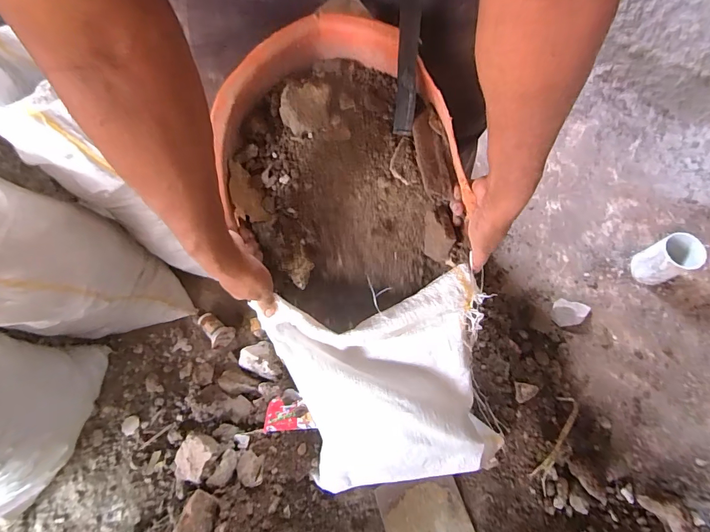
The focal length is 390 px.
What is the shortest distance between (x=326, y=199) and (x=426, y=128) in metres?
0.164

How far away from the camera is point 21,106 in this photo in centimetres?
51.5

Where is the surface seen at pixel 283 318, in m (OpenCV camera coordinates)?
(-0.102, 0.075, 0.557)

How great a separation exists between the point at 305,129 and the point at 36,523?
0.921 meters

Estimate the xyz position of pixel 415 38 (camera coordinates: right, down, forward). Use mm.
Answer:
(72, -268, 456)

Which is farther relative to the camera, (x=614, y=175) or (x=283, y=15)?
(x=614, y=175)

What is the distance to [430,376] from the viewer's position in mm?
672

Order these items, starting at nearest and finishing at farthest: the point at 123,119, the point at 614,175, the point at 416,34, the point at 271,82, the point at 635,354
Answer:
the point at 123,119
the point at 416,34
the point at 271,82
the point at 635,354
the point at 614,175

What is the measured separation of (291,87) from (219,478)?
2.420 ft

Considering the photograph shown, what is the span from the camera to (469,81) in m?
0.591

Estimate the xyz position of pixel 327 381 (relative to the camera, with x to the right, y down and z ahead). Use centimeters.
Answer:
(-4.4, 18.0, 60.4)

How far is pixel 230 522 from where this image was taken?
710 millimetres

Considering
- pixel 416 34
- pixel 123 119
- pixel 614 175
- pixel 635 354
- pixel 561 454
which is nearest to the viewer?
pixel 123 119

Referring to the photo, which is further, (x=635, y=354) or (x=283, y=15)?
(x=635, y=354)

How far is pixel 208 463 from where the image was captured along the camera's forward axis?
779 millimetres

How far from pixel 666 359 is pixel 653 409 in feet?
0.394

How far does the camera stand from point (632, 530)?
737 millimetres

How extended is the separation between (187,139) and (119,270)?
2.123 feet

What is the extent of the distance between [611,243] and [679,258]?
0.494 ft

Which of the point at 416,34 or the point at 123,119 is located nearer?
the point at 123,119

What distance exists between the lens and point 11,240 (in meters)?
0.595

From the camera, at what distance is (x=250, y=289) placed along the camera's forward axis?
1.579 feet

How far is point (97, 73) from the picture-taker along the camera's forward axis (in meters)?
0.247
